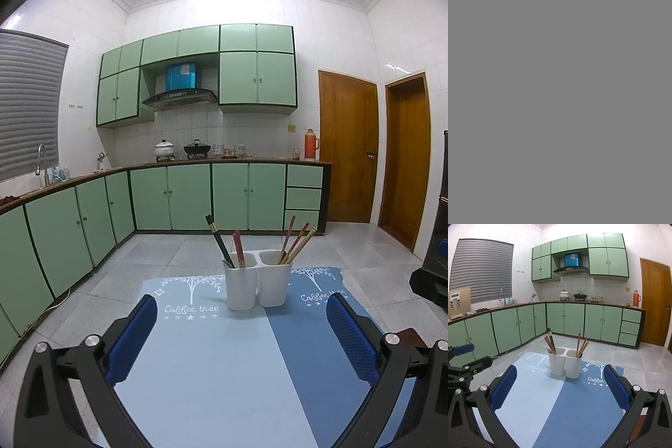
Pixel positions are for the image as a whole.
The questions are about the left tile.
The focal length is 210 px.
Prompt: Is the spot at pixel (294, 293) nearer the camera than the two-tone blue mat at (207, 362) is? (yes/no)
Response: no

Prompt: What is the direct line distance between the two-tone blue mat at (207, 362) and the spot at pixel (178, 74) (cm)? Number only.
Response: 258.0

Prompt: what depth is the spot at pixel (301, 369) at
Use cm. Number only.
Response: 29.6

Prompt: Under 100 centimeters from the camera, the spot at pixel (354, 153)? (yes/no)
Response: no

